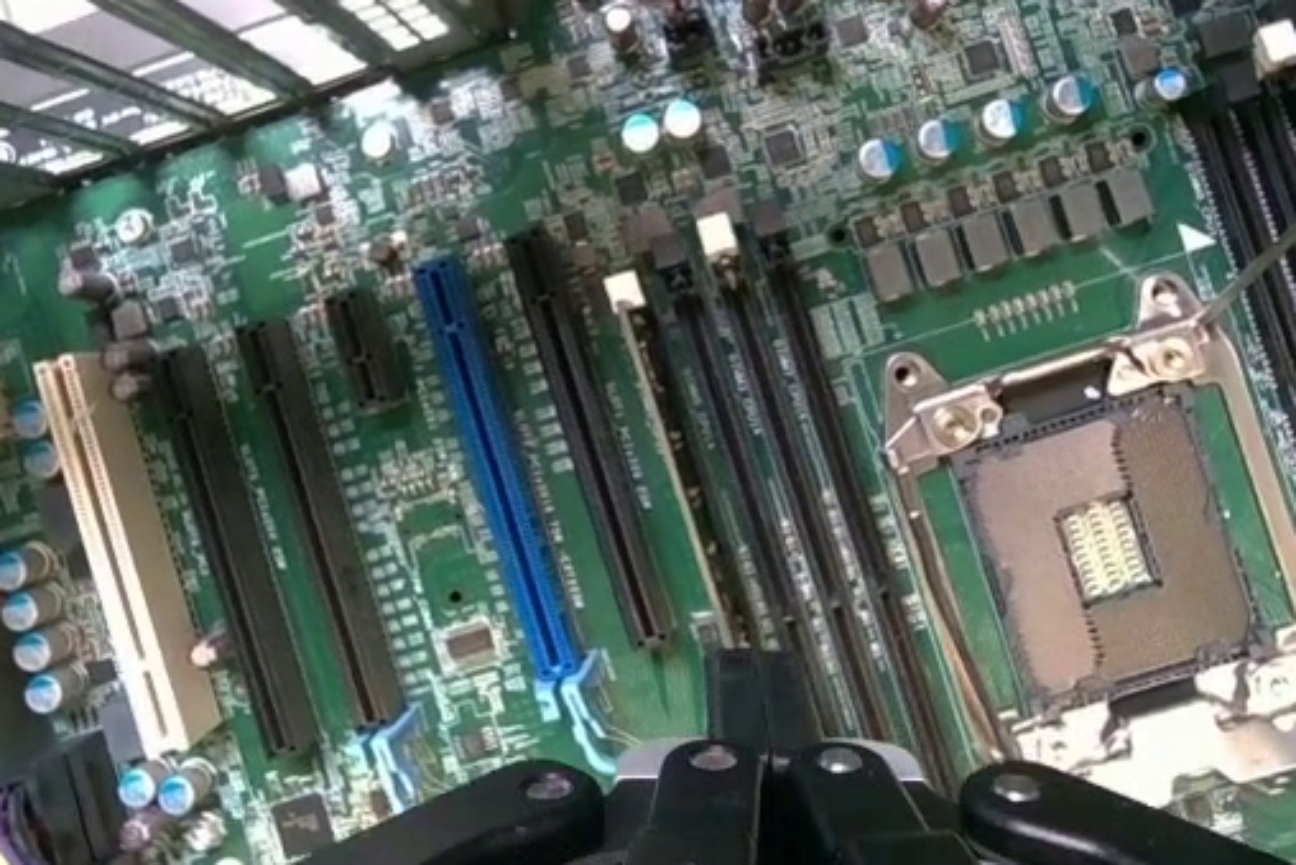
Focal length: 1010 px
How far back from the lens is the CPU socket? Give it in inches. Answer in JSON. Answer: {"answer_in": 8.3}
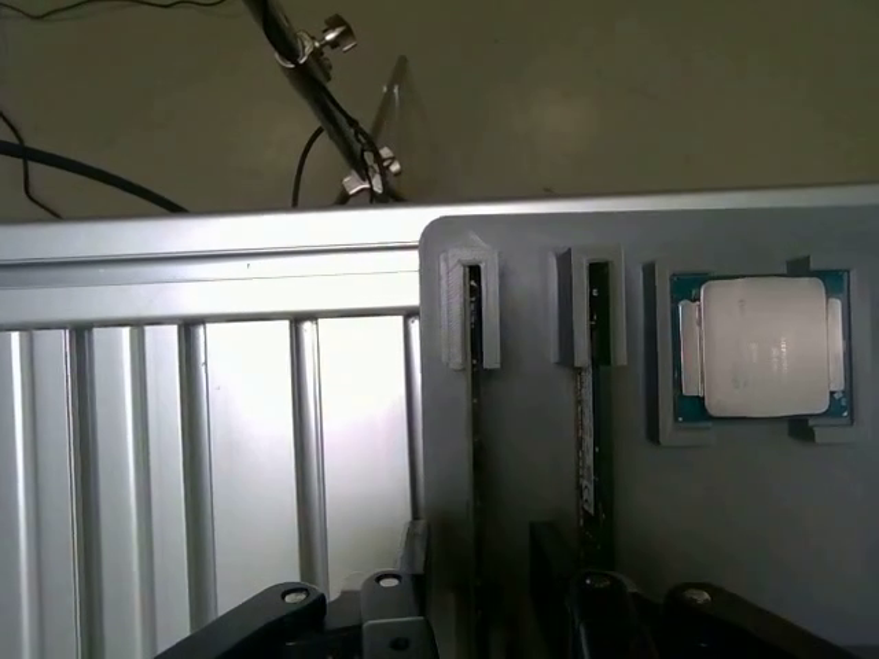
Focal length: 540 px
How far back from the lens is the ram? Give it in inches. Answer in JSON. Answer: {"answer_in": 6.6}
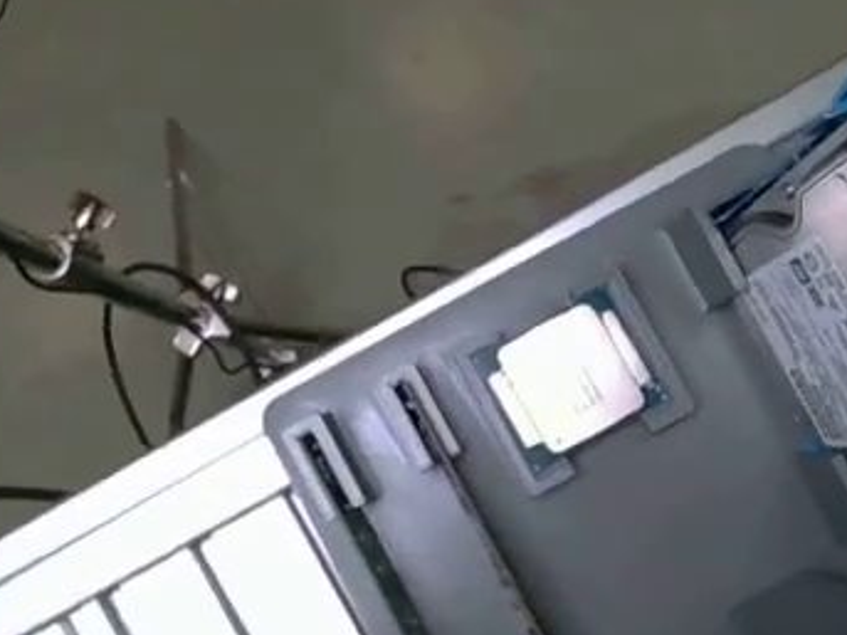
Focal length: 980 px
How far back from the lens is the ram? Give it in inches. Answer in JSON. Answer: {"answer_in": 13.1}
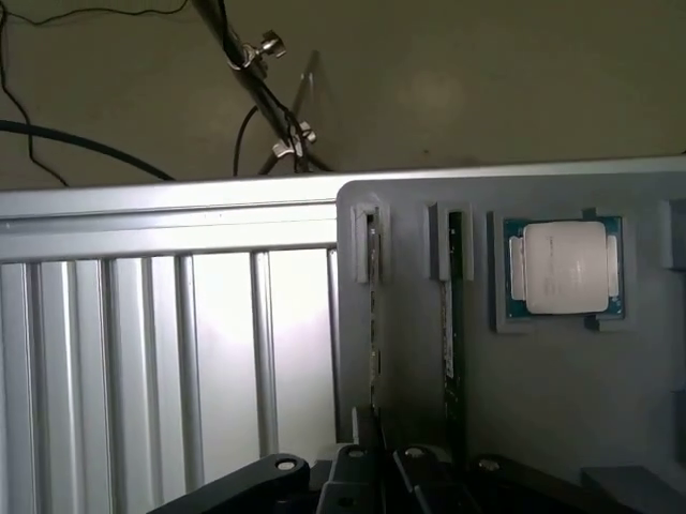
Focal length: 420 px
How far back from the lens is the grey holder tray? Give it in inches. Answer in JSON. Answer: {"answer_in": 8.1}
